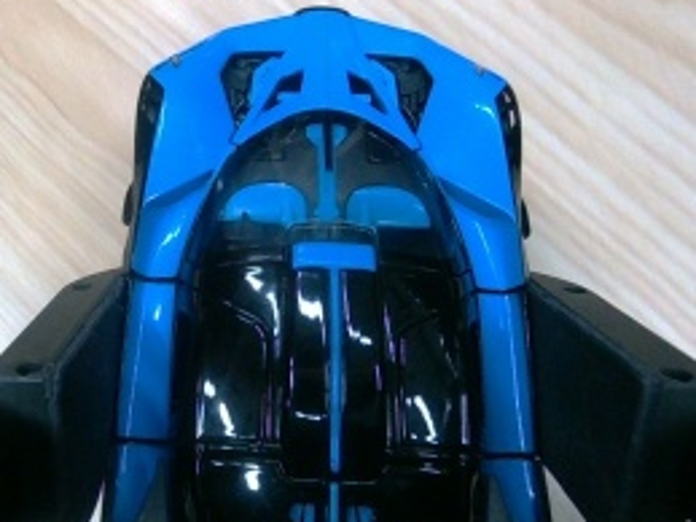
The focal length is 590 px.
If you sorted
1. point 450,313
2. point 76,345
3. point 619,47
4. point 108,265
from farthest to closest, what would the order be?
point 619,47 > point 108,265 > point 450,313 > point 76,345

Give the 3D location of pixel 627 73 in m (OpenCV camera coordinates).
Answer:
(0.074, -0.050, 0.171)

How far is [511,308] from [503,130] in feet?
0.090

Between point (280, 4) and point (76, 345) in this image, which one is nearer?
point (76, 345)

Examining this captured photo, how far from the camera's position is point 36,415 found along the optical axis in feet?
0.184

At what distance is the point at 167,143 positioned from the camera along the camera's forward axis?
3.34 inches

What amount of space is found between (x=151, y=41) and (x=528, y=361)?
129 millimetres

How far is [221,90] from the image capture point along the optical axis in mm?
91

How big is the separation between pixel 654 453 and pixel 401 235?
0.039 meters

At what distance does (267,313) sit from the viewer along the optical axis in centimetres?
7.8

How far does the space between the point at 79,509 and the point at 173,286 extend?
31 mm

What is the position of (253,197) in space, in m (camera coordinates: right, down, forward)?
(-0.014, -0.009, 0.085)

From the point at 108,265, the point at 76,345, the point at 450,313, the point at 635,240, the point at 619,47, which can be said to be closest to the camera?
the point at 76,345

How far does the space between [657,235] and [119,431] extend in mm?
136

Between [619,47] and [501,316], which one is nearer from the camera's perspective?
[501,316]

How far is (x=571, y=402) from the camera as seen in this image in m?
0.077

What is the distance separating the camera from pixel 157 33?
0.157 meters

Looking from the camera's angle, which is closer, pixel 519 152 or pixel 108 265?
pixel 519 152

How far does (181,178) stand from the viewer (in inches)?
3.28

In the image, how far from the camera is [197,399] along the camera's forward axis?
0.075 meters

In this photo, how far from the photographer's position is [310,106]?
9.0 cm

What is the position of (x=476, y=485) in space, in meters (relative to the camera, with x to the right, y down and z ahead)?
(0.016, 0.029, 0.077)
